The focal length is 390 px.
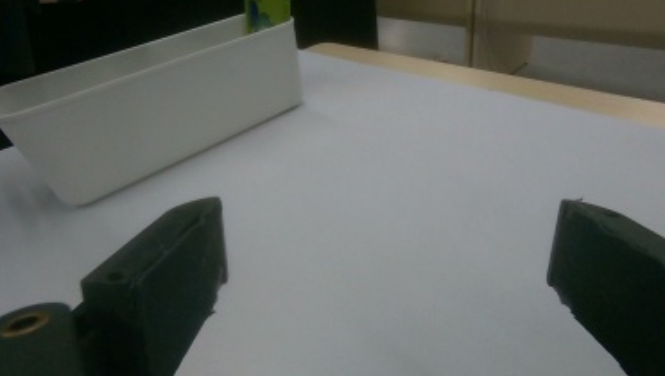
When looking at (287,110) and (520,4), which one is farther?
(520,4)

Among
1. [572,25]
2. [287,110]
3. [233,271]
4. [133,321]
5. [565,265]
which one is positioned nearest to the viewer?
[133,321]

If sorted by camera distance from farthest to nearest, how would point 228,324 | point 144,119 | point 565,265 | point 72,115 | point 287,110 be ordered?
point 287,110 → point 144,119 → point 72,115 → point 228,324 → point 565,265

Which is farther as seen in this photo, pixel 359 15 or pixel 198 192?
pixel 359 15

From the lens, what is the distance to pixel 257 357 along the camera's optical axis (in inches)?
8.25

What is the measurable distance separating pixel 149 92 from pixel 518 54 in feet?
7.017

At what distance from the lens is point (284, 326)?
0.730 ft

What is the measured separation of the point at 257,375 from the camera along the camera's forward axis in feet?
0.661

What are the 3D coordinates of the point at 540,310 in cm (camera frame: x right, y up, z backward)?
(11.2, -6.6, -20.4)

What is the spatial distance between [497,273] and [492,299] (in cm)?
2.0

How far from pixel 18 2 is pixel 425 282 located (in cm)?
36.6

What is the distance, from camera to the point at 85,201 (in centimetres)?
35.0

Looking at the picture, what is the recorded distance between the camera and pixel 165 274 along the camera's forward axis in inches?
2.71

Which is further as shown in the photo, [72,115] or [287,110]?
[287,110]

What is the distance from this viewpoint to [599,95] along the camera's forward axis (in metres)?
0.416

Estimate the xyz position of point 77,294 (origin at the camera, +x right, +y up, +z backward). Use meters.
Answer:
(-0.170, -0.071, -0.265)

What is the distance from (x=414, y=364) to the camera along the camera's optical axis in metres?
0.192

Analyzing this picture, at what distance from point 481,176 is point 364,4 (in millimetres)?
1344

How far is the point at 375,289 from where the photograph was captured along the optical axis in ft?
0.768

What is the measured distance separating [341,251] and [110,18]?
684 millimetres

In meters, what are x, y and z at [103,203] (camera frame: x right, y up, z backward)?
(-0.204, -0.014, -0.354)

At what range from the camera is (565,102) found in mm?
412
